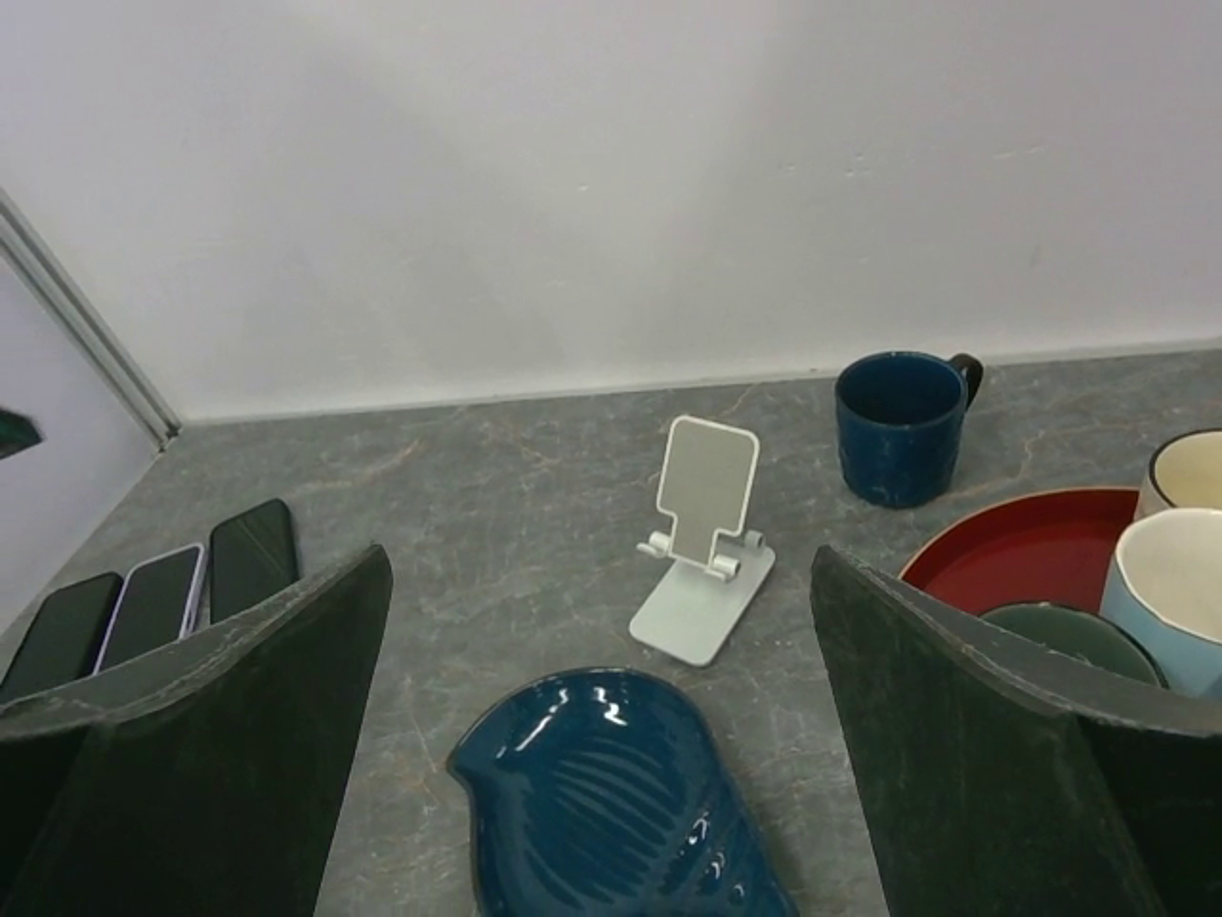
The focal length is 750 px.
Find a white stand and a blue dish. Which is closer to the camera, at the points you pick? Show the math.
White stand: pixel (690, 616), depth ~ 51.6 cm
Blue dish: pixel (608, 810), depth ~ 42.5 cm
Depths: 42.5 < 51.6
Closer: blue dish
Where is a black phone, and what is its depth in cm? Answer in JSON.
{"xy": [58, 654], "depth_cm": 62.7}
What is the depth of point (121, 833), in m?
0.068
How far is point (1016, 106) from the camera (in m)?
0.551
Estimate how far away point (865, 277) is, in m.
0.659
